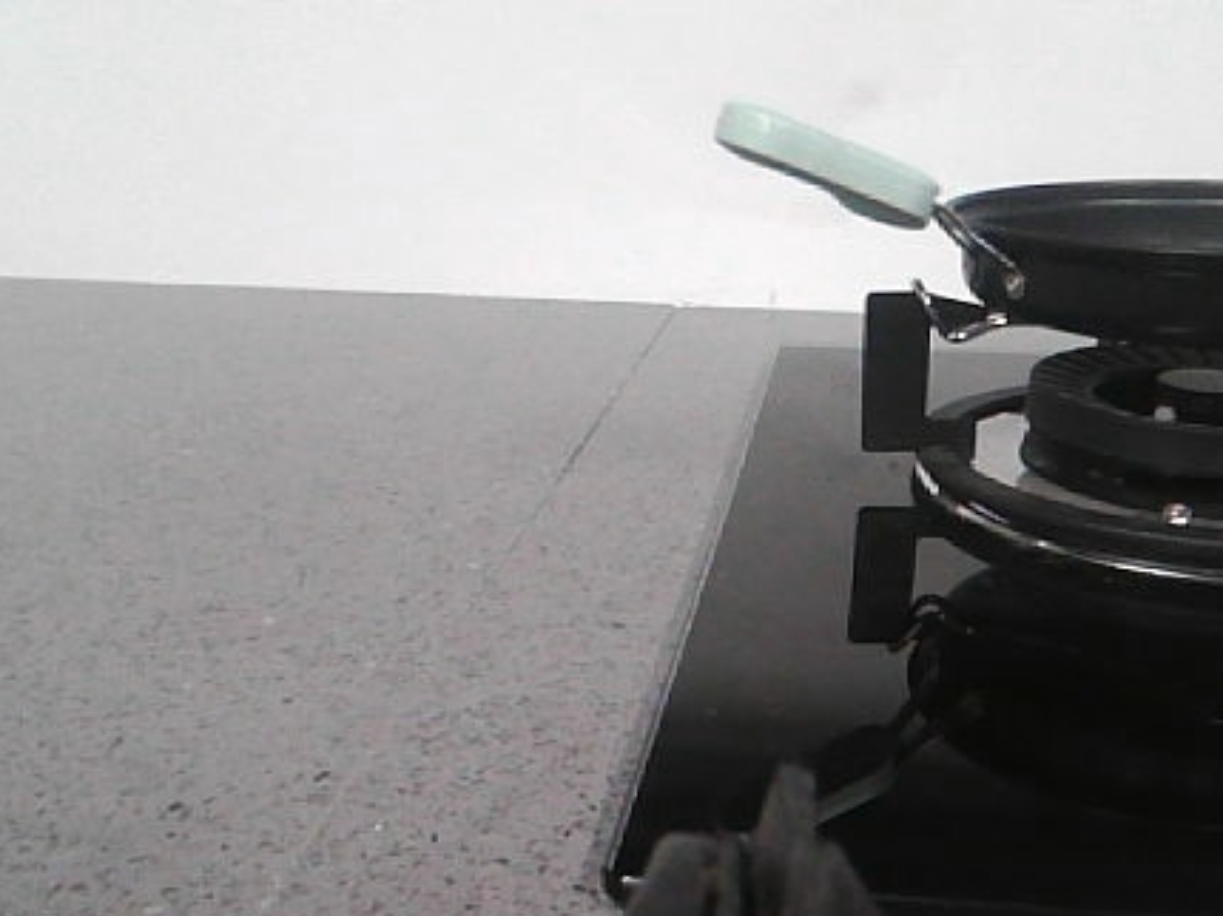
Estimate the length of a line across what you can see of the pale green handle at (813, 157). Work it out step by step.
Real size ≈ 6.3 cm
Edges: (719, 114), (934, 212)
Size in the image = √((934 − 719)² + (212 − 114)²) = 236 px
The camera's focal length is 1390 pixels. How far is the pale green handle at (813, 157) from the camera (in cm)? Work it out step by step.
Depth = focal length × real size ÷ size in the image = 1390 × 6.3 ÷ 236 = 37.1 cm
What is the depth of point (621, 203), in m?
0.699
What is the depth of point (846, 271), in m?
0.707
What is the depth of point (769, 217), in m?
0.697
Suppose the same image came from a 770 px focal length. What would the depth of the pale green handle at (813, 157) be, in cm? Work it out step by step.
Depth = focal length × real size ÷ size in the image = 770 × 6.3 ÷ 236 = 20.6 cm
